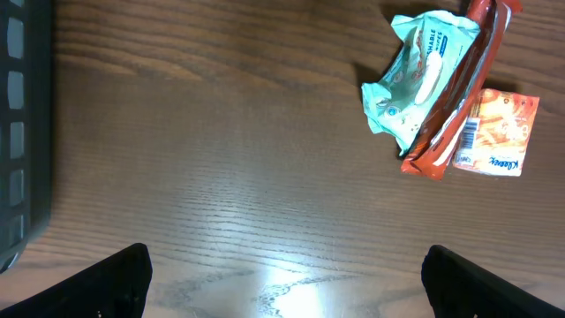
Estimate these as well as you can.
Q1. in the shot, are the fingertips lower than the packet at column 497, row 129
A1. Yes.

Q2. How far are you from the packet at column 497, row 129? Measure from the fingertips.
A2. From the end effector fingertips to the packet at column 497, row 129 it is 25.1 cm.

